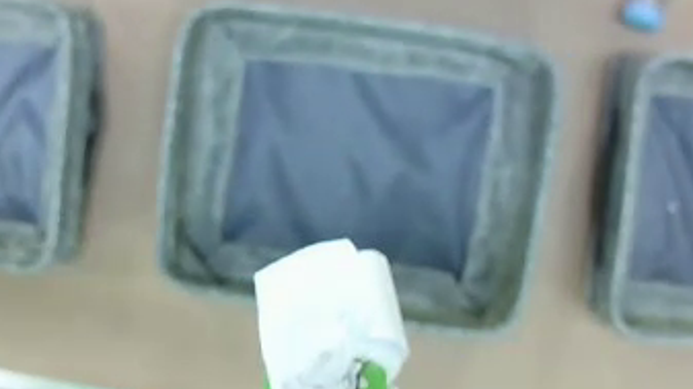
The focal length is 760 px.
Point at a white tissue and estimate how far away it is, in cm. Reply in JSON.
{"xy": [327, 303], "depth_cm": 14.3}
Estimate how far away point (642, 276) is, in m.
0.600
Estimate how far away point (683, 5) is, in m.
0.569
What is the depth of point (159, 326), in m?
0.661
